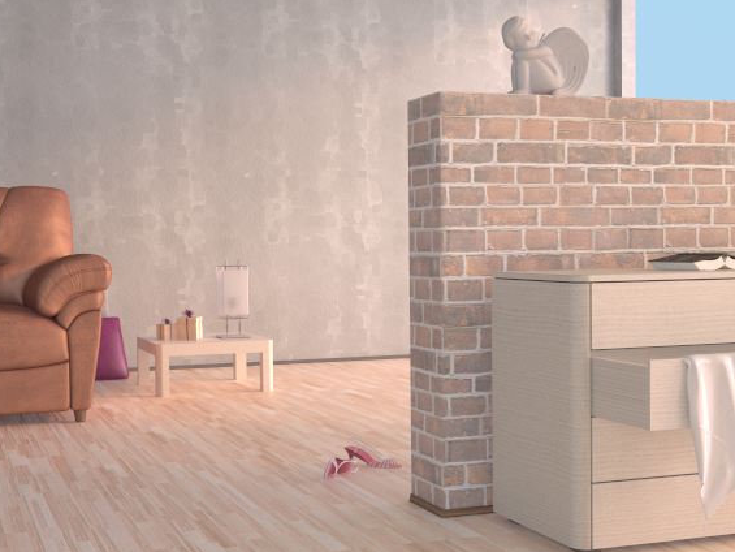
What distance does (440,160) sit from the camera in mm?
2857

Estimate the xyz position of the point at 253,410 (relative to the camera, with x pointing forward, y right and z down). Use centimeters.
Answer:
(473, -47, 55)

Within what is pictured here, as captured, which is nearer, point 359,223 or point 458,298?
point 458,298

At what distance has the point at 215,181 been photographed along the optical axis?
638cm

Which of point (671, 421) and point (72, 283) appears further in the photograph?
point (72, 283)

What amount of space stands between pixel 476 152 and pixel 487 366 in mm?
535

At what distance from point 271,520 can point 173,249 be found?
3.61 m

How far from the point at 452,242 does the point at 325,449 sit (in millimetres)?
1212

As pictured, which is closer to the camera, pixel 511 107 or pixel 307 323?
pixel 511 107

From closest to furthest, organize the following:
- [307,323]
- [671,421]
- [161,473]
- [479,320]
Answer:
[671,421], [479,320], [161,473], [307,323]

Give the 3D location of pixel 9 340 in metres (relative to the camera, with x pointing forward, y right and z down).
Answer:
(4.30, -1.35, 0.24)

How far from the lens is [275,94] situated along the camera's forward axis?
6.49 m

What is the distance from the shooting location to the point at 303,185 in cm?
656

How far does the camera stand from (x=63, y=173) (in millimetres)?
6074

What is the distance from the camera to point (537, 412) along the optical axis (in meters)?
2.65

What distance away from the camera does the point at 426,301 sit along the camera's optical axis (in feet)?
9.69

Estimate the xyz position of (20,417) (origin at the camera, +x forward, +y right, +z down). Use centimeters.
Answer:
(459, -140, 57)

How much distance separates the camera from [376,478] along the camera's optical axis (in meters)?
3.36

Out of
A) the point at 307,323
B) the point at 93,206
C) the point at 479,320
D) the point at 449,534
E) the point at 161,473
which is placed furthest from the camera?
the point at 307,323

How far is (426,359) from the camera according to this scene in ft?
9.72

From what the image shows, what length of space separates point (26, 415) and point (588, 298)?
113 inches

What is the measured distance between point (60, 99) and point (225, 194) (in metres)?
1.02

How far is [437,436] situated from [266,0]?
13.5 ft
